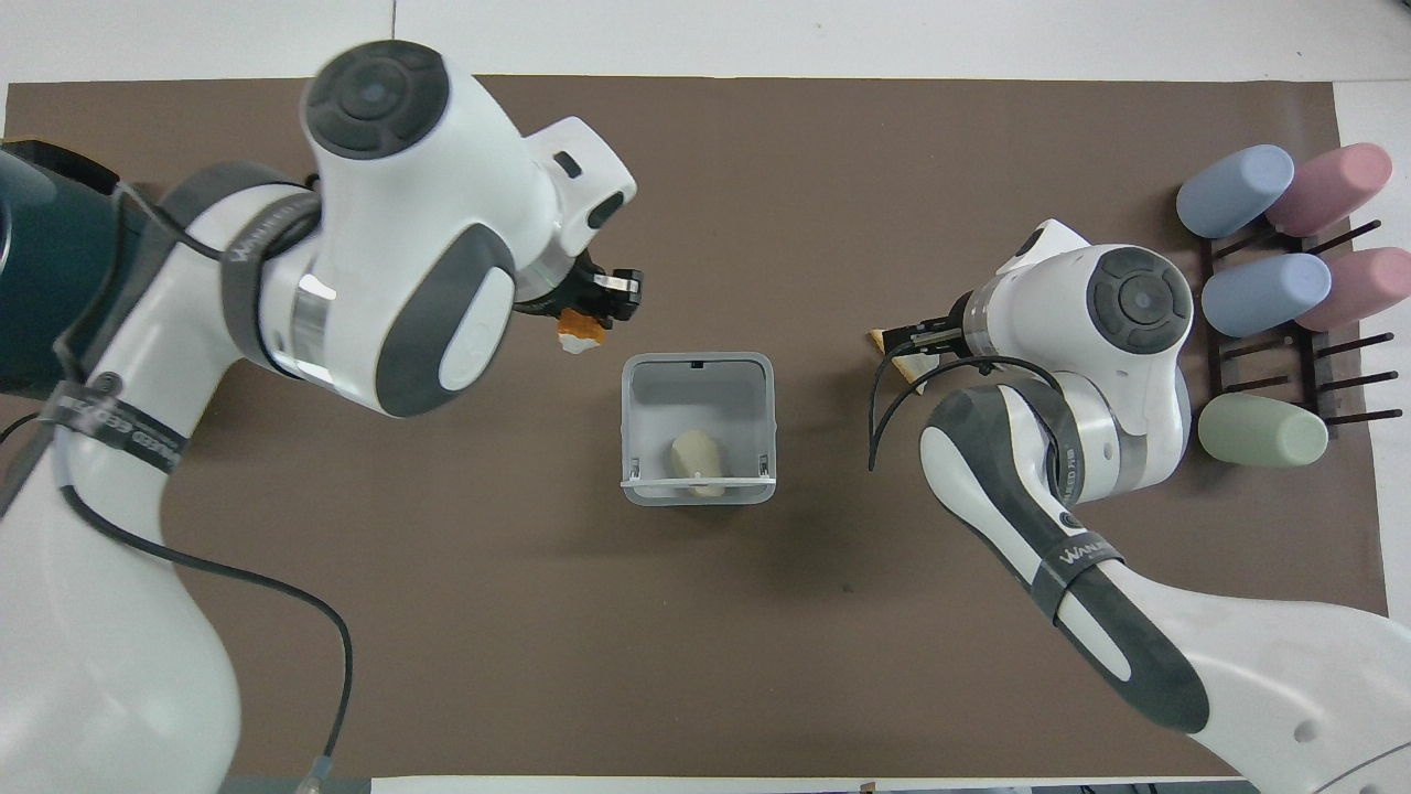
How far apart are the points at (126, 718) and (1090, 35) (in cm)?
108.1
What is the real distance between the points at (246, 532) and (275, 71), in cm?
54.5
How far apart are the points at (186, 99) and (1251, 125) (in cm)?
126.1
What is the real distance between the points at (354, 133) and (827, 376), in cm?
60.8
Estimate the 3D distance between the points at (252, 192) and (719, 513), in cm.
56.8
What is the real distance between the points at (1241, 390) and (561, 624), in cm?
78.5
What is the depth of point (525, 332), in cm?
87.1
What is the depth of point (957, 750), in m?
0.815
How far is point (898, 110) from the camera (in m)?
0.889
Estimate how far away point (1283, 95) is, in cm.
88.8
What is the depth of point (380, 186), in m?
0.341
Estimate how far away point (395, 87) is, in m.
0.345
